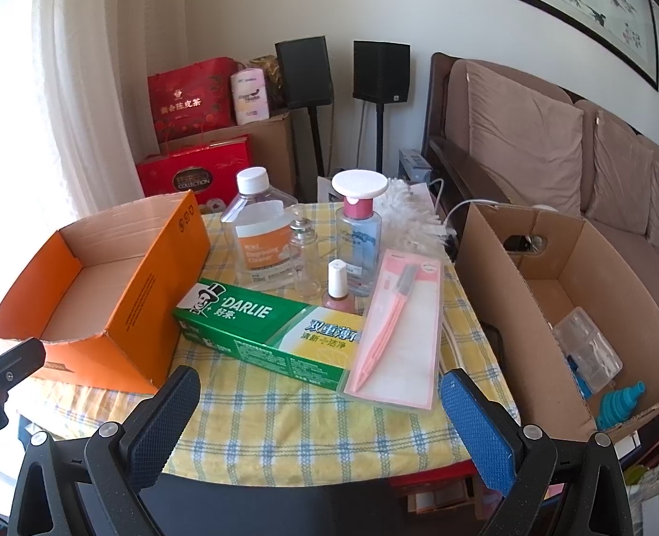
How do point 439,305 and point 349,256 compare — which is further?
point 349,256

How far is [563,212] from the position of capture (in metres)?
0.83

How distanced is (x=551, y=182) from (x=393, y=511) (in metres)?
1.11

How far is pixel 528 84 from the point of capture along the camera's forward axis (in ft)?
2.55

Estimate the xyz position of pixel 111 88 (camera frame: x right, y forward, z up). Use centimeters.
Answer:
(-45.6, 40.2, 39.4)

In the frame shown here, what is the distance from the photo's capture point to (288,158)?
2.603ft

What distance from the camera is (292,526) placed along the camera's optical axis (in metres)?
0.15

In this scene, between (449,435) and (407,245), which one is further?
(407,245)

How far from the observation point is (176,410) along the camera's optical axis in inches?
3.02

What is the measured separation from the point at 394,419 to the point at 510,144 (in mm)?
960

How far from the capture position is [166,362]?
23.5 centimetres

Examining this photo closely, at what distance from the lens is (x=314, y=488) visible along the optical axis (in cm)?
17.7

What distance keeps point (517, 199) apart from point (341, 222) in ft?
2.73

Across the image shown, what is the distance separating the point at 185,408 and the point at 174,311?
191mm

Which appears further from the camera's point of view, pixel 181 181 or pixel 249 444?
pixel 181 181

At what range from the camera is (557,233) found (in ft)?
1.25

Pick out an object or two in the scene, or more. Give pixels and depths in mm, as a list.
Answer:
- table (328, 424): 208 mm

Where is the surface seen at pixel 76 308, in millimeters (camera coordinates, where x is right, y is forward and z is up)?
(-375, 312, -55)
